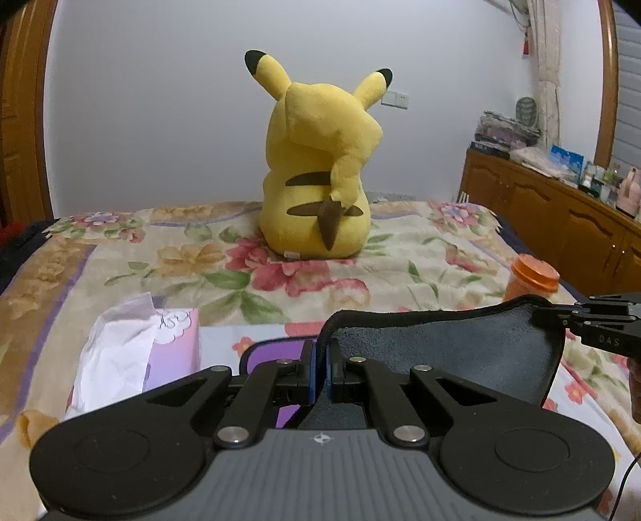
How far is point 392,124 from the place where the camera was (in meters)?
1.509

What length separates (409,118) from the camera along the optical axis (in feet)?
4.941

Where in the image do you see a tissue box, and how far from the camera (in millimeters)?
(160, 353), 242 millimeters

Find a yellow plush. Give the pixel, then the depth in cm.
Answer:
[316, 168], 54.5 cm

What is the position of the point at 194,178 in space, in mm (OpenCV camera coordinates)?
(-667, -509, 1374)

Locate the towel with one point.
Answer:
(440, 353)

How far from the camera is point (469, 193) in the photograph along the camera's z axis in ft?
5.713

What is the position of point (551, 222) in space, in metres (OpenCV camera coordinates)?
(1.132, -0.274, 1.151)

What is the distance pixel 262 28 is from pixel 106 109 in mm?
879

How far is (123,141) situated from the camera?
3.775 feet

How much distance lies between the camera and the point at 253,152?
54.82 inches

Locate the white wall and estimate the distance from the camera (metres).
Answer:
(160, 100), 1.107 metres

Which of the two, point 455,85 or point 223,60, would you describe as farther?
point 455,85

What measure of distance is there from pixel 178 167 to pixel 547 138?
210.7 cm

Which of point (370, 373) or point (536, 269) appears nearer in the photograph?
point (370, 373)

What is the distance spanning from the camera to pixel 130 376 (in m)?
0.207

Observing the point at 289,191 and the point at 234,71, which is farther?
the point at 234,71

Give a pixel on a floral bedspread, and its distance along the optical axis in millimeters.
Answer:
(192, 256), 574 millimeters

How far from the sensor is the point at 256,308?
1.505 ft

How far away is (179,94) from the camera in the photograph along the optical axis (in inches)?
44.40

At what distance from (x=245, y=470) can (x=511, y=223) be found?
1.777m

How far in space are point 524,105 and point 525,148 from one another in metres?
0.535
